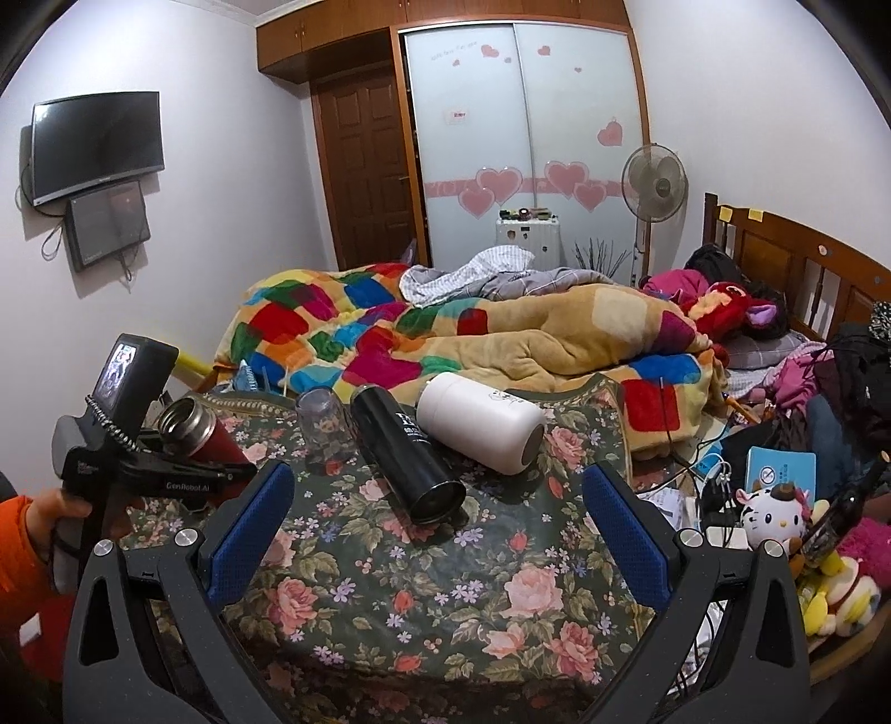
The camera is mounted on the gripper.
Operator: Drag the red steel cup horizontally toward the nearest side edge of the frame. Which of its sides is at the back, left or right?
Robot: right
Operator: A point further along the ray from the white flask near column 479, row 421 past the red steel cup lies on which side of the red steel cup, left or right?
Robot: left
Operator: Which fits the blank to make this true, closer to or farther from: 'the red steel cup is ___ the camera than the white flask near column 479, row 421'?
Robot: closer to
